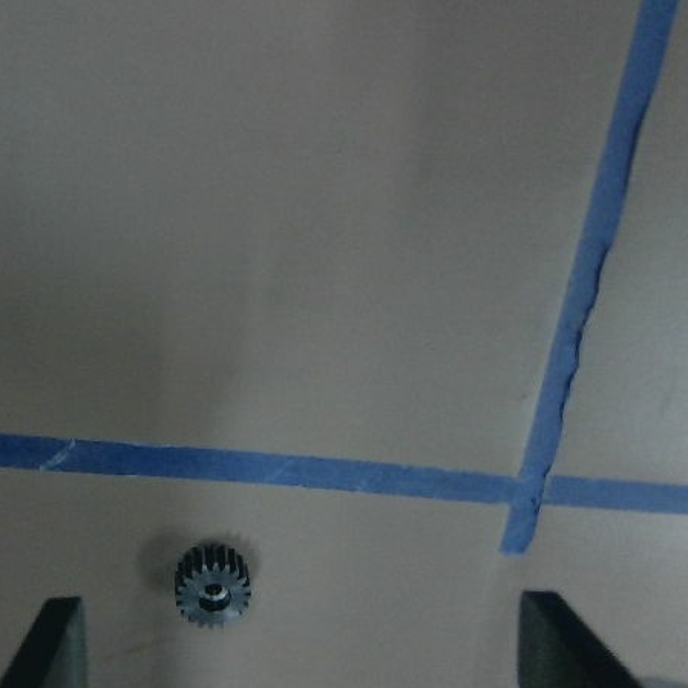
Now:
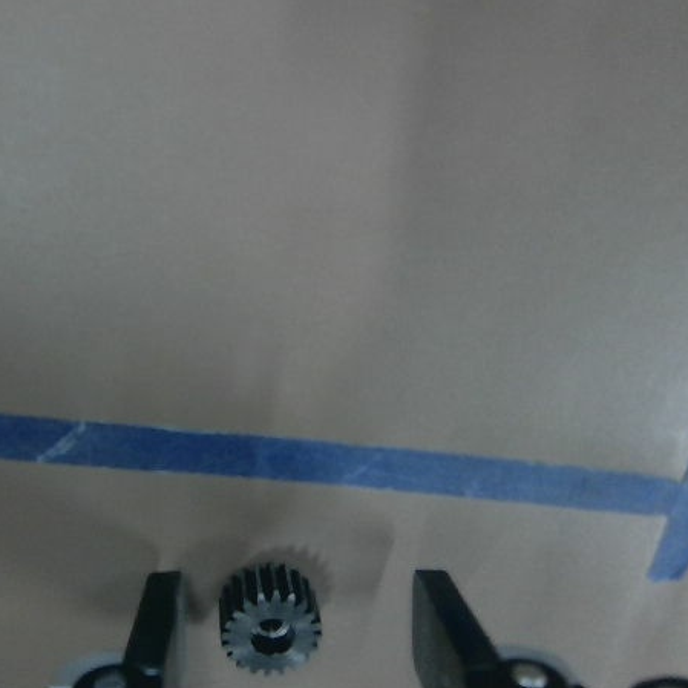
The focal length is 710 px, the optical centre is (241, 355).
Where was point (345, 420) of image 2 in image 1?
[265, 436]
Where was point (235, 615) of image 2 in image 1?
[185, 581]
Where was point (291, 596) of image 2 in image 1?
[227, 566]
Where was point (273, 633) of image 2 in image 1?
[215, 597]
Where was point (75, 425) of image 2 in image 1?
[68, 442]
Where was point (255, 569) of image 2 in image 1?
[201, 548]
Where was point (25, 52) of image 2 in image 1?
[32, 186]
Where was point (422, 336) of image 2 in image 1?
[317, 374]
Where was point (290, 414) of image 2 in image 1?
[224, 432]
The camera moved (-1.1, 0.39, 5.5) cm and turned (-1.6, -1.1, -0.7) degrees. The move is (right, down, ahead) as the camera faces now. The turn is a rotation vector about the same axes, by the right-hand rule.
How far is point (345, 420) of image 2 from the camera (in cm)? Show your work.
Match in image 1: (265, 436)
Lens distortion: small
With the camera's turn undone = (265, 436) rotated by (1.6, 1.1, 0.7) degrees = (278, 416)
Disparity in x = 278 - 345 = -67 px
Pixels from centre = 278 - 241 = 37 px
Depth = (focal length * move right - pixels from centre * move ahead) / disparity = (710 * (-1.1) - 37 * 5.5) / (-67) = (-781 - 203.5) / (-67) = -984.5 / (-67) = 14.7 cm
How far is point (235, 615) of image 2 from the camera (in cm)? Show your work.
Match in image 1: (185, 581)
Lens distortion: small
With the camera's turn undone = (185, 581) rotated by (1.6, 1.1, 0.7) degrees = (197, 558)
Disparity in y = 558 - 615 = -57 px
Pixels from centre = 558 - 355 = 203 px
Depth = (focal length * move down - pixels from centre * move ahead) / disparity = (710 * 0.39 - 203 * 5.5) / (-57) = (276.9 - 1116.5) / (-57) = -839.6 / (-57) = 14.7 cm
